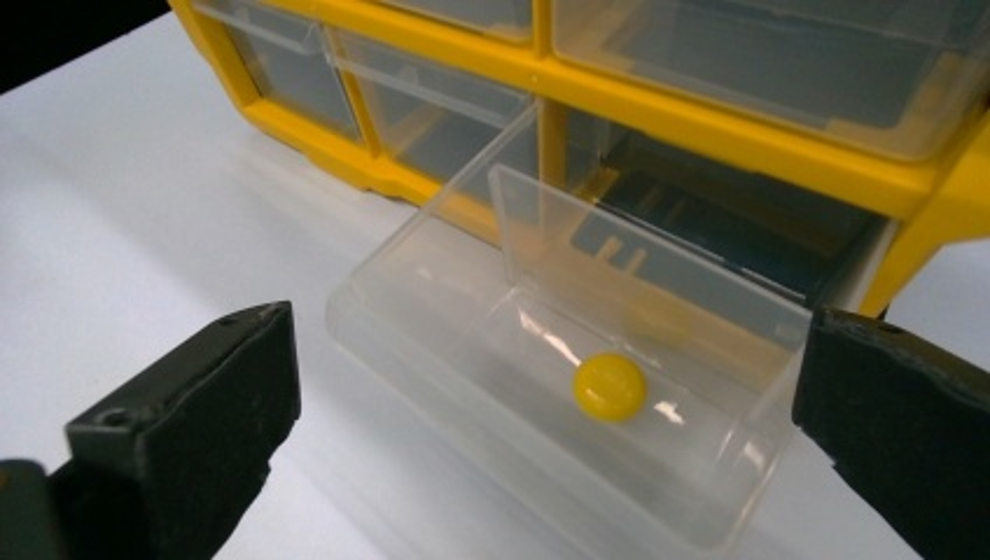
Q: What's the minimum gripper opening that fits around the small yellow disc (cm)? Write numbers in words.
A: three centimetres
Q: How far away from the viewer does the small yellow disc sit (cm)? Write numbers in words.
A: twenty centimetres
